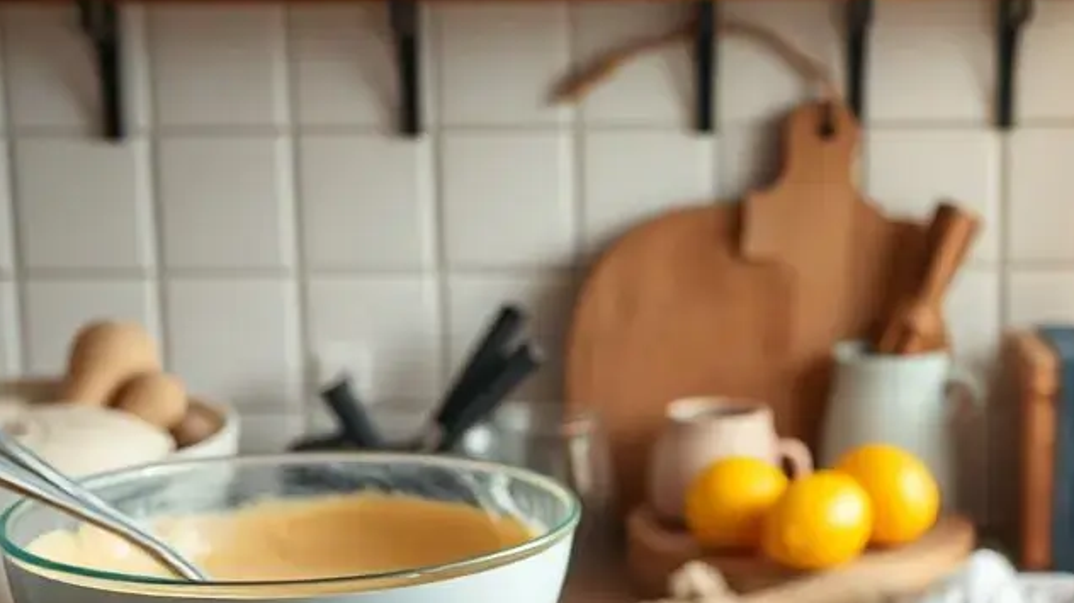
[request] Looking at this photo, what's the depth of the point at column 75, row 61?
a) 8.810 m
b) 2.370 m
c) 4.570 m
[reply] b
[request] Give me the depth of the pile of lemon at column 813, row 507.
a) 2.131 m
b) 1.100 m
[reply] a
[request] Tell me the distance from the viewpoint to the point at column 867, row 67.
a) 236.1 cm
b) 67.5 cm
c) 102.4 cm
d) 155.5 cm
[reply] a
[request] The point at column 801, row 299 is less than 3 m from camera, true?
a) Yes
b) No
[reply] a
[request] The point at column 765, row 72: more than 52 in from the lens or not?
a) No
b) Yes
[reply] b
